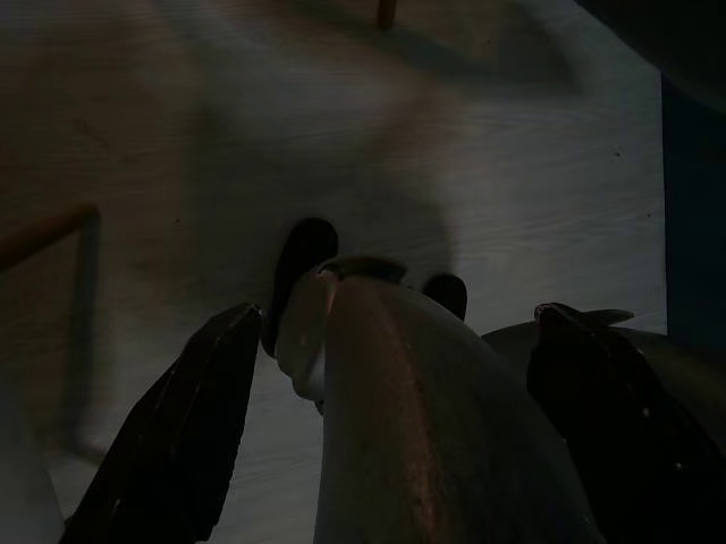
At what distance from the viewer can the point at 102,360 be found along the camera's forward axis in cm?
57.0

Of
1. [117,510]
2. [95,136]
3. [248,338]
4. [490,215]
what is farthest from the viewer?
[490,215]

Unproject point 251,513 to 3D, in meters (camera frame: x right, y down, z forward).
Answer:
(-0.156, 0.330, 0.622)

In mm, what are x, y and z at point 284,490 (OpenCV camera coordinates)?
(-113, 301, 630)

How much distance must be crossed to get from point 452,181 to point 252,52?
311 millimetres

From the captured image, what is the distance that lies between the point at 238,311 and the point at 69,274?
553 mm

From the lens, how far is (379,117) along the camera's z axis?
61.6 centimetres

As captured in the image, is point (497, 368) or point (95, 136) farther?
point (95, 136)

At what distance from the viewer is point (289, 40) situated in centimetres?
58.2

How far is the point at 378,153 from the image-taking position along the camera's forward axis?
62.2 cm

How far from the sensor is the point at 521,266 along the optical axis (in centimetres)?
69.0

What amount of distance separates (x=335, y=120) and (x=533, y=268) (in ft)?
1.18

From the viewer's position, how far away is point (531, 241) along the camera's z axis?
69.2 cm

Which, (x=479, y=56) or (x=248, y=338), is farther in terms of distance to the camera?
(x=479, y=56)

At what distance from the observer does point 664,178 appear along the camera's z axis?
0.73 meters

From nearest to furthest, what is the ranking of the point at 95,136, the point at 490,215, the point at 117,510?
the point at 117,510, the point at 95,136, the point at 490,215

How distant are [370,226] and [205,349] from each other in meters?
0.55

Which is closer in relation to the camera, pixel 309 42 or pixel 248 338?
pixel 248 338

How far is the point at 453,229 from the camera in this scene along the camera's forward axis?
66.0 cm

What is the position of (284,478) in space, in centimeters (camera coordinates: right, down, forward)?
(-11.2, 28.5, 63.0)

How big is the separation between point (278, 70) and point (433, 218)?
11.01 inches

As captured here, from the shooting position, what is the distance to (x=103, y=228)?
0.55 metres

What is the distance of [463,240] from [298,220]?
0.775 feet
